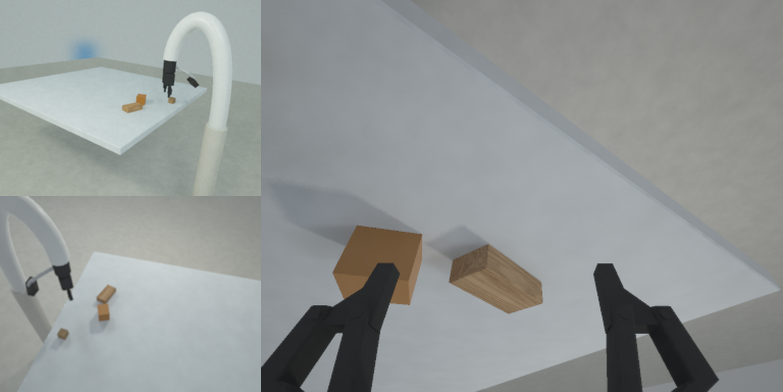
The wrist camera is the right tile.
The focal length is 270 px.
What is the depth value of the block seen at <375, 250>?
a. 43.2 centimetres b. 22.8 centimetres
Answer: b.
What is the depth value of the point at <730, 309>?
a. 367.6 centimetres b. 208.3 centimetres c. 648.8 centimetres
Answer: b.
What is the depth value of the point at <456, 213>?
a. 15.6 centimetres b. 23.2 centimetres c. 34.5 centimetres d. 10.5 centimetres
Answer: b.
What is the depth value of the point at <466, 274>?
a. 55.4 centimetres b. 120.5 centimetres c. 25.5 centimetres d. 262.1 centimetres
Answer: c.
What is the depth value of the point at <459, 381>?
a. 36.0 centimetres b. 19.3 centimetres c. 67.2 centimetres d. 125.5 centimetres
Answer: c.
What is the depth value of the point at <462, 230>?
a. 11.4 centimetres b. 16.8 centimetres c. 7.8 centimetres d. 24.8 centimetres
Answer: d.
